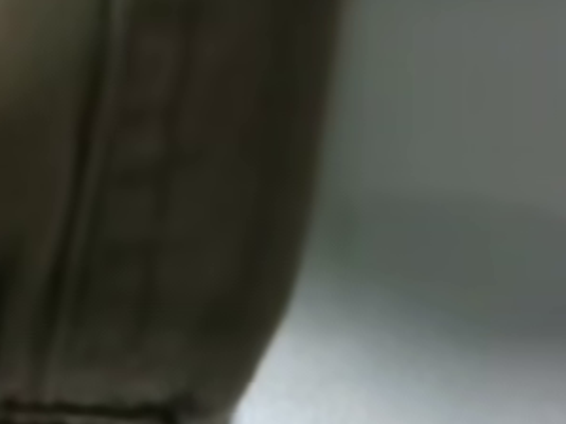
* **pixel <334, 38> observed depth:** 10.2cm
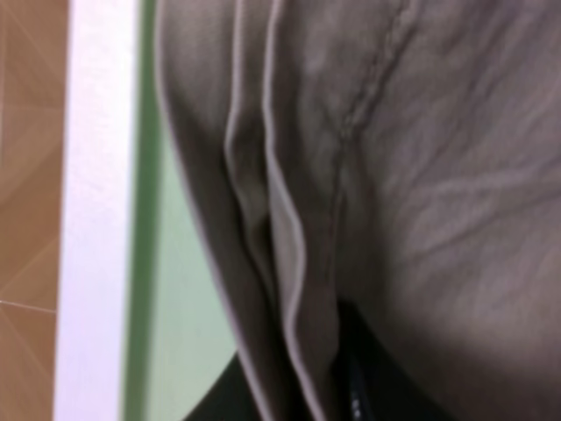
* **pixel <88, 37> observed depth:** 22.2cm
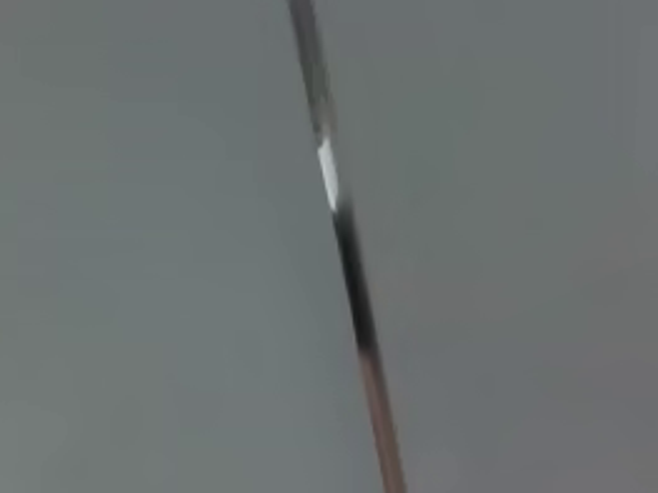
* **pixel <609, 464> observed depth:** 39.4cm
